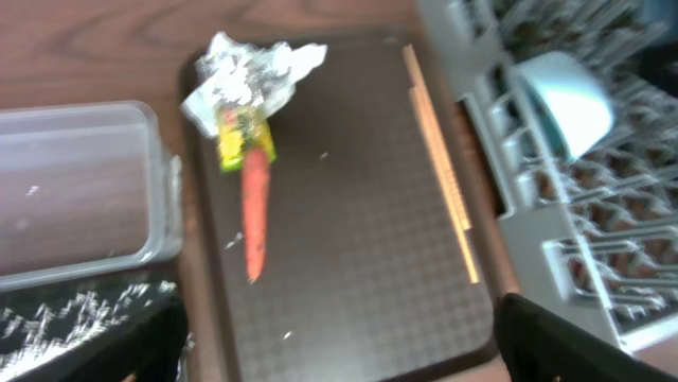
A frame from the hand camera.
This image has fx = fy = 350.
how far left-right is the brown tray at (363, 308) relative to the hand
No need to be exact. Reply in plain English.
Something like 23 millimeters right.
Does the yellow packet appear on the left or right relative to the tool tip? Reply in plain English.
Left, that's it.
Please tell me the depth of the carrot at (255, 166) as seen from the camera. No need to be exact. Reply in plain English.
Looks like 351 millimeters.
Horizontal alignment with the carrot requires moving which way, left or right? Reply in plain English.
I'm going with left.
